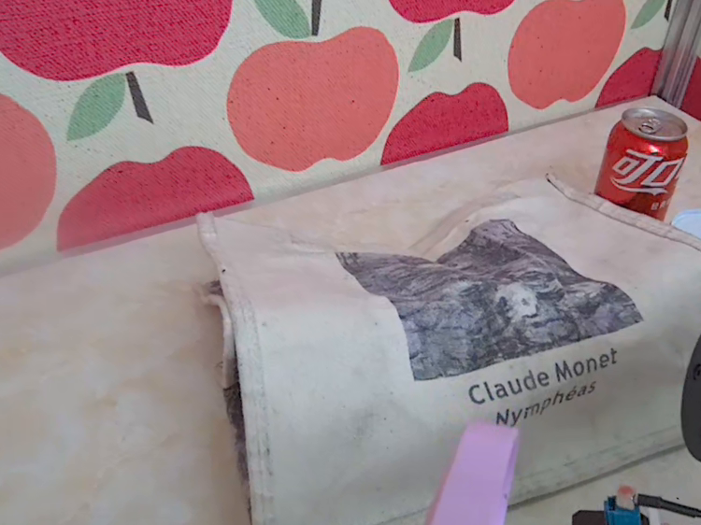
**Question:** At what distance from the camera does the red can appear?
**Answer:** Roughly 20.2 in.

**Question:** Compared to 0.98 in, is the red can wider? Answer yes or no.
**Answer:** yes

